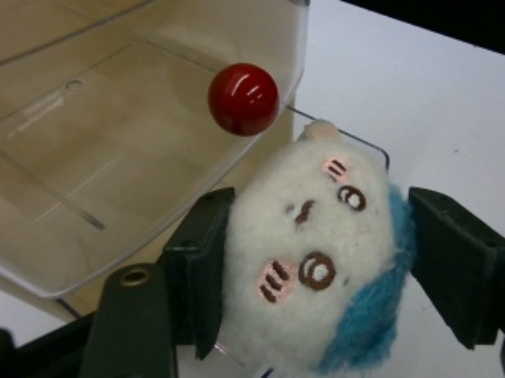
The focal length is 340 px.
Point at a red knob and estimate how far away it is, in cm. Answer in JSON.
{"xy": [245, 98], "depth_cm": 7.8}
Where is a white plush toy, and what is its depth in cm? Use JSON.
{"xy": [314, 260], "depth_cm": 7.9}
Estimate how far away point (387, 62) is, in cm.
33.7
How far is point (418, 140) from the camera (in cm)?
27.5
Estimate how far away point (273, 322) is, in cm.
7.7
